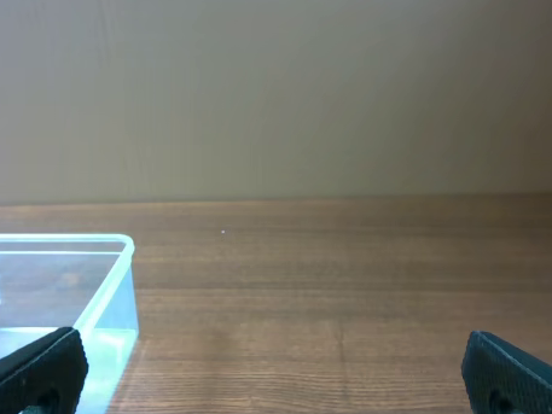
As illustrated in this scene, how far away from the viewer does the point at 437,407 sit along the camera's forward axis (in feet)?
0.951

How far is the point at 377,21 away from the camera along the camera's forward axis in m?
0.528

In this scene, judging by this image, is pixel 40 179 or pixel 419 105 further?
pixel 40 179

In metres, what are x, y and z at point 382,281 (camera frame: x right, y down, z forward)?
(0.117, 0.082, 0.430)

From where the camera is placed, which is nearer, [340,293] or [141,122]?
[340,293]

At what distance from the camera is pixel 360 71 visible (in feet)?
1.826

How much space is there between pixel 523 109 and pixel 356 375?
1.627 ft

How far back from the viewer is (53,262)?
0.338 m

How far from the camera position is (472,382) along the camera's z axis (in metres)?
0.091

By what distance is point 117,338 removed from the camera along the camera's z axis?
0.982 ft

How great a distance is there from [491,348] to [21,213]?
685 millimetres

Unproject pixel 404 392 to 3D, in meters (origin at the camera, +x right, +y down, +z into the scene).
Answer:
(0.099, 0.144, 0.301)

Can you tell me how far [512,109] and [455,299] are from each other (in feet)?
1.144

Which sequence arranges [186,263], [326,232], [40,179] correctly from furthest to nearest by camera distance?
[40,179]
[326,232]
[186,263]

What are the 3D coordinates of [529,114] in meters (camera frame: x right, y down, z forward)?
(0.383, -0.141, 0.587)

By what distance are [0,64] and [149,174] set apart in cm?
25.0

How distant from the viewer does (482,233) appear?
0.524 metres

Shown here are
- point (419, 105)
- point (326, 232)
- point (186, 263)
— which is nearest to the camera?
point (186, 263)

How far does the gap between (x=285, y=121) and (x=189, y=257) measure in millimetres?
249

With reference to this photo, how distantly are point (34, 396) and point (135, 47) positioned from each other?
54.9 cm

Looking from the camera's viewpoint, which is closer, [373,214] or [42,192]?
[373,214]

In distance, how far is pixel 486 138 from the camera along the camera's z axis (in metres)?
0.603

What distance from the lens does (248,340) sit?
354mm
